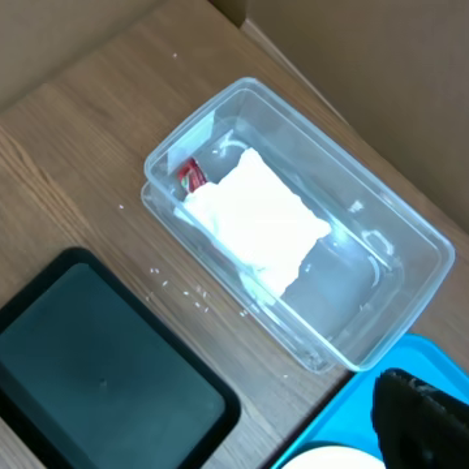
To be level with the black tray near (x=103, y=391), the gripper must still advance 0.283 meters.
The alignment correction needed for the black tray near (x=103, y=391) in the gripper's own frame is 0.080 meters to the left and 0.297 meters down.
